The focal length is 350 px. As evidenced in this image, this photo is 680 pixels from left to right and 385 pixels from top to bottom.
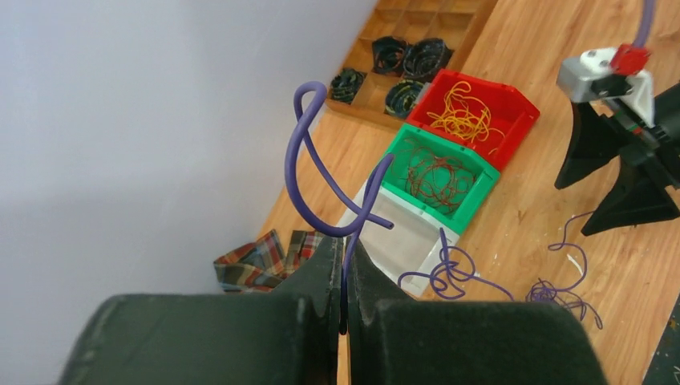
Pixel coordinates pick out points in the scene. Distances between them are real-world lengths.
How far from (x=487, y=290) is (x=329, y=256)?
1.637 ft

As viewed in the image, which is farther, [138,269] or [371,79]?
[371,79]

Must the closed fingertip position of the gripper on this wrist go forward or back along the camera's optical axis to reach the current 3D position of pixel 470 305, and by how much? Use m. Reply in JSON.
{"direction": "back", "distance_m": 0.115}

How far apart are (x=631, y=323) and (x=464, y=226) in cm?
24.1

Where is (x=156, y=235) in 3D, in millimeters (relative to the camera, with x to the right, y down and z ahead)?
(-350, 73, 635)

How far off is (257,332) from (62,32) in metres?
0.595

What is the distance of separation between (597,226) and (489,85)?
0.300m

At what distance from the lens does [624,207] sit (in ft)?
1.090

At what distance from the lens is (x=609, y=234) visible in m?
0.484

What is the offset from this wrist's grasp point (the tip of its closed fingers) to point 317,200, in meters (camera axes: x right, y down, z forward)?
(-0.061, -0.008, 0.615)

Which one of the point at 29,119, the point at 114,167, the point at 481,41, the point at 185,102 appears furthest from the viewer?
the point at 481,41

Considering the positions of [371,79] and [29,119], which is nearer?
[29,119]

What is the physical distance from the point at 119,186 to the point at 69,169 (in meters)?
0.073

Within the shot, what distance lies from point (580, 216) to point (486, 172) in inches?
5.80

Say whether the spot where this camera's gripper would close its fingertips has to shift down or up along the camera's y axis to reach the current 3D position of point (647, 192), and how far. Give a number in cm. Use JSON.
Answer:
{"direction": "up", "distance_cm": 2.1}

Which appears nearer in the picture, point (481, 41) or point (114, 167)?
point (114, 167)

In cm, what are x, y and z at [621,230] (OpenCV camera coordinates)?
(38.5, 4.8, 47.9)

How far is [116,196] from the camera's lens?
0.562m

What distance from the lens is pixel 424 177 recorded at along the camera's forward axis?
649 mm

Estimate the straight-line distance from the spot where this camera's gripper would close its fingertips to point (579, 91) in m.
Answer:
0.260

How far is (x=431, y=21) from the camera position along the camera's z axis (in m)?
0.731

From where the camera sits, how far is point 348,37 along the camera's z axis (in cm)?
82.4

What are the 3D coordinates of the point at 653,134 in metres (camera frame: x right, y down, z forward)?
(0.257, -0.051, 0.285)

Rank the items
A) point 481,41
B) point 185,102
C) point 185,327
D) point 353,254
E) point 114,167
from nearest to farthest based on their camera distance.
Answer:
point 185,327
point 353,254
point 114,167
point 185,102
point 481,41

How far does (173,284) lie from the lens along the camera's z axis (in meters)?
0.695

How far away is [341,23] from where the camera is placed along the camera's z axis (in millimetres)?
796

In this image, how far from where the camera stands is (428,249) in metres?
0.604
